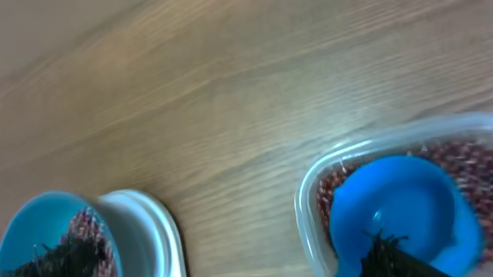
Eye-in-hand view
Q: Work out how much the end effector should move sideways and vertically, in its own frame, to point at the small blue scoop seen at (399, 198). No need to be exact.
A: 13 centimetres right; 5 centimetres down
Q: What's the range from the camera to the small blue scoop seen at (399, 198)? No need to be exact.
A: 22 centimetres
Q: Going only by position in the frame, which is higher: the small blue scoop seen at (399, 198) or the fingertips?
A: the small blue scoop seen at (399, 198)
